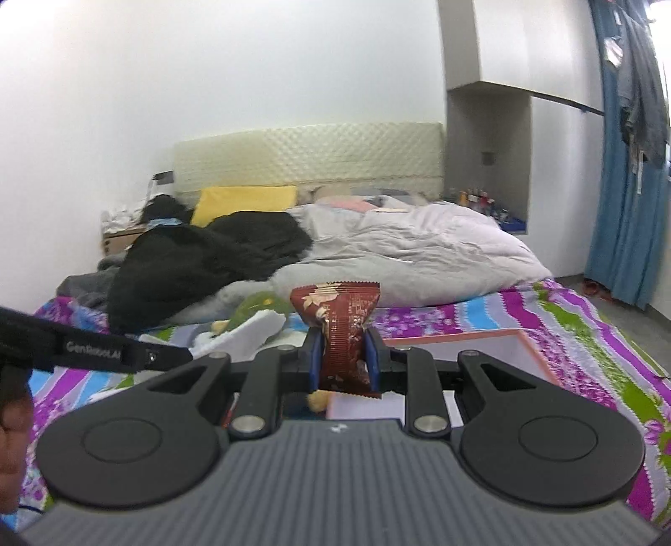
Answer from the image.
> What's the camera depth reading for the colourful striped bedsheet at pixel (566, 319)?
0.61 m
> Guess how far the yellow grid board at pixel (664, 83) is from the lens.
Not in this picture
